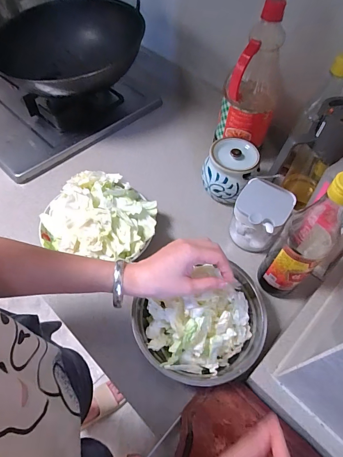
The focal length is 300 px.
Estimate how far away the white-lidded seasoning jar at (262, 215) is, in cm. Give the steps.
Opposite edges: (275, 184), (242, 249)
Physical span ≈ 12.6 cm
Span in the image = √((275 - 242)² + (249 - 184)²) = 73 px
Distance = focal length × physical span / span in the image = 300 × 12.6 / 73 = 51.8 cm
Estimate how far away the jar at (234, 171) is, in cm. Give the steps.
Opposite edges: (230, 138), (230, 205)
Physical span ≈ 12.8 cm
Span in the image = 205 - 138 = 67 px
Distance = focal length × physical span / span in the image = 300 × 12.8 / 67 = 57.3 cm
